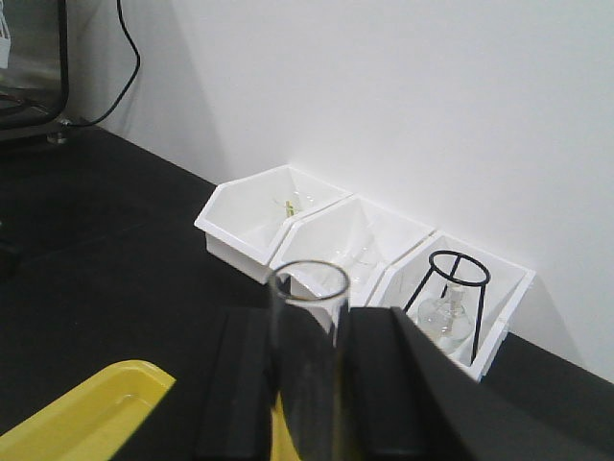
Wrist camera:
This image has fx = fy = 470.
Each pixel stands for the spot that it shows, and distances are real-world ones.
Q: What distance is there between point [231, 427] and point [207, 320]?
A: about 60.1 cm
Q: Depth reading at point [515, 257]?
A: about 72.3 cm
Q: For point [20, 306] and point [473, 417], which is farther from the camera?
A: point [20, 306]
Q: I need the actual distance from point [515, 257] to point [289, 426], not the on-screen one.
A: about 69.9 cm
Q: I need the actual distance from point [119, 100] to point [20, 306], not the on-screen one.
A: about 65.2 cm
